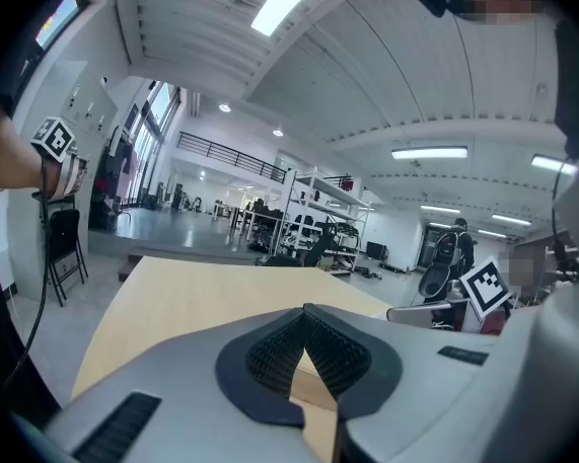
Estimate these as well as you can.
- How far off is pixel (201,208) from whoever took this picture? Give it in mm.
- About 4315mm.
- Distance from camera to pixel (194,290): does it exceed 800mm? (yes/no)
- No.
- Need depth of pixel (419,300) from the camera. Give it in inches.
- About 98.2in.
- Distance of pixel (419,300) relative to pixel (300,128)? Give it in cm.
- About 428.7cm.
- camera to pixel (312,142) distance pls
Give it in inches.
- About 106.7in.
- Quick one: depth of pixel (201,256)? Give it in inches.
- About 81.6in.
